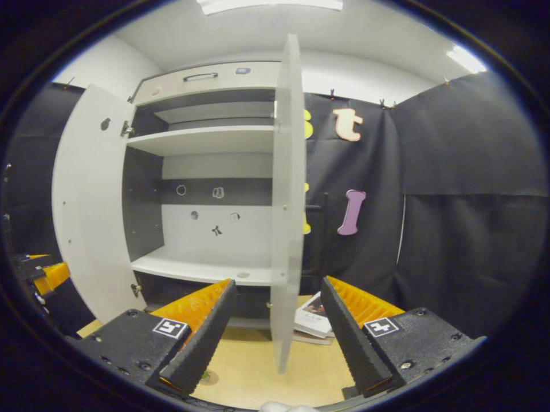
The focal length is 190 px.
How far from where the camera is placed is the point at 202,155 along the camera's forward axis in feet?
2.240

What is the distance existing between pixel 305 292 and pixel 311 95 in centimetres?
144.0

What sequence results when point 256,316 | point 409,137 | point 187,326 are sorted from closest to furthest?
1. point 187,326
2. point 256,316
3. point 409,137

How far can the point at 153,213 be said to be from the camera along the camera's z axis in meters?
0.621

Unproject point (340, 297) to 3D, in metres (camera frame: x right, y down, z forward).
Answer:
(0.047, 0.073, 0.108)

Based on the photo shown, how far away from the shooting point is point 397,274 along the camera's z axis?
0.900m

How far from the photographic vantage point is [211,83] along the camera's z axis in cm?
40.4

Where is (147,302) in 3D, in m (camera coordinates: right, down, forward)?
(-0.491, 0.417, 0.475)

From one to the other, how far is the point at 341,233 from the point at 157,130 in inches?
42.93

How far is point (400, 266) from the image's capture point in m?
0.891

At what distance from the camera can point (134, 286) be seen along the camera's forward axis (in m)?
0.423

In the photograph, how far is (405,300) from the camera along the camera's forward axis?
2.542 feet

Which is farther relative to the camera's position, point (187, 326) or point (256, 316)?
point (256, 316)

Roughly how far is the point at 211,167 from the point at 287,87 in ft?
1.824

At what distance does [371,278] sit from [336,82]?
158.0cm

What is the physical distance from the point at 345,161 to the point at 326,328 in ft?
3.066

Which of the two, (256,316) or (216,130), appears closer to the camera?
(216,130)

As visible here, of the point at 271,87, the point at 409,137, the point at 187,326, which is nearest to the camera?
the point at 187,326

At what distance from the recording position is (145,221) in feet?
1.854

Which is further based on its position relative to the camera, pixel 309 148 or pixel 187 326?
pixel 309 148

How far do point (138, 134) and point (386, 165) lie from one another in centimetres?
125.3

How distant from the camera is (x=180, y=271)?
47.7cm

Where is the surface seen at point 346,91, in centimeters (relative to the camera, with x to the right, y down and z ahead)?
(51.2, -94.0, 98.8)
